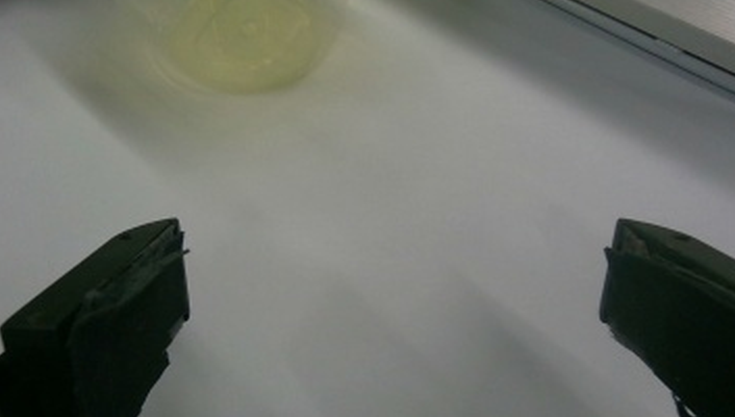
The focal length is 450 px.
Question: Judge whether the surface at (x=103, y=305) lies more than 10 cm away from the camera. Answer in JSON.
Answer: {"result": false}

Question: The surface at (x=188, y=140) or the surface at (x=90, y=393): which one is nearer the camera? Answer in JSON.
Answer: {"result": "surface at (x=90, y=393)"}

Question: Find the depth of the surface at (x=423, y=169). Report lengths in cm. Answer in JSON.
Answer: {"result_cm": 15.4}

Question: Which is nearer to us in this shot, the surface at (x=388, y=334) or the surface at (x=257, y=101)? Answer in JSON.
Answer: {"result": "surface at (x=388, y=334)"}

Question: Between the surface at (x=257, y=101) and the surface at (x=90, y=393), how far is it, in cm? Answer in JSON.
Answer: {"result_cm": 12.7}

